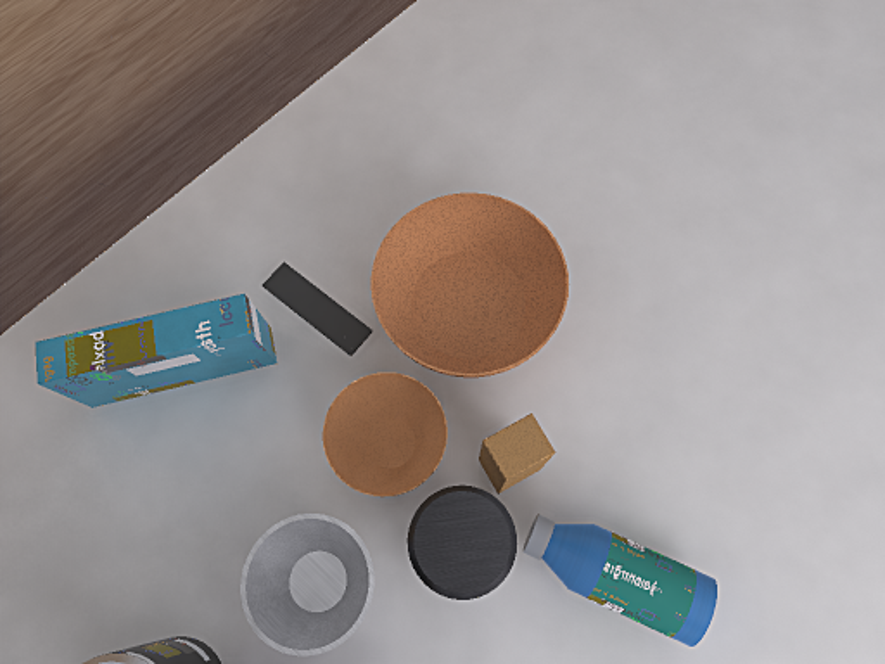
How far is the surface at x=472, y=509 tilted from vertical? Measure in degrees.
90 deg
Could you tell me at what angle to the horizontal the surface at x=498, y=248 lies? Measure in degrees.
50 deg
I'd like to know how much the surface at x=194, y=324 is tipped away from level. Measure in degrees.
0 deg
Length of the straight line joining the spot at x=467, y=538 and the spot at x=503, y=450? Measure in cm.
7 cm
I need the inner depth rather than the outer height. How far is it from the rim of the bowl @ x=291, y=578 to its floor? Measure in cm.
4 cm
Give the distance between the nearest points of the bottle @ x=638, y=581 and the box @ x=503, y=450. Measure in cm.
3 cm
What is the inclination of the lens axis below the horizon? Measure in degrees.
71 deg
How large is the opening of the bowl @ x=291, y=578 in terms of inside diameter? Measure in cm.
9 cm
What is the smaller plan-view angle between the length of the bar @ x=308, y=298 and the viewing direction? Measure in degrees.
48 deg
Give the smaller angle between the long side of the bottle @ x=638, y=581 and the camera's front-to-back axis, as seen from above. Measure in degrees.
63 deg
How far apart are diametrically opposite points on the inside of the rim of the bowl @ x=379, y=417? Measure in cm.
9 cm
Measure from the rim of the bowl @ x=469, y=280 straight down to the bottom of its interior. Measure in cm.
5 cm
